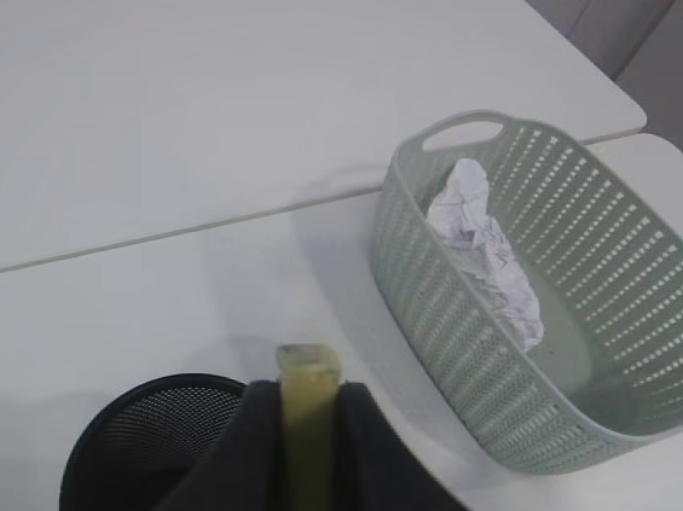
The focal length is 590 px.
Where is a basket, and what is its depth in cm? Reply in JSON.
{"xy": [478, 363], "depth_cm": 30.8}
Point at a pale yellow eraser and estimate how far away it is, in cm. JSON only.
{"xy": [307, 459], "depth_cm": 11.0}
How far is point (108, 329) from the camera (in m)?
0.343
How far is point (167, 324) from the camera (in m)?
0.353
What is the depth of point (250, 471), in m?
0.085
